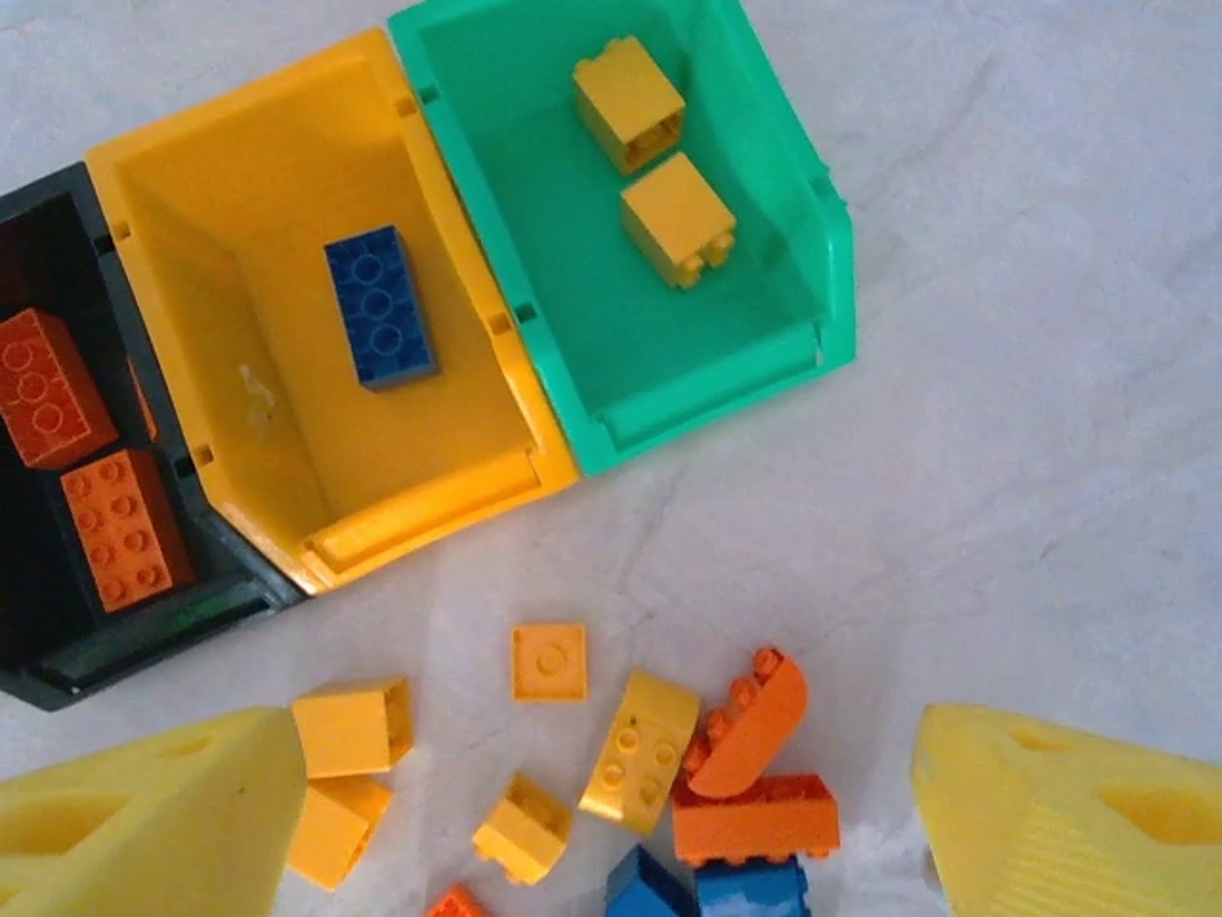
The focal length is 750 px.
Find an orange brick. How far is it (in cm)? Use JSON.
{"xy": [787, 816], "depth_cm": 28.8}
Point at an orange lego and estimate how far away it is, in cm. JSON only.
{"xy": [749, 730], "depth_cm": 29.1}
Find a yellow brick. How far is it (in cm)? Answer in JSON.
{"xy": [676, 218], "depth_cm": 30.7}
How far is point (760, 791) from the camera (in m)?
0.302
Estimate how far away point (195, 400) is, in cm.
26.1
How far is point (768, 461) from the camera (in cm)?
33.0
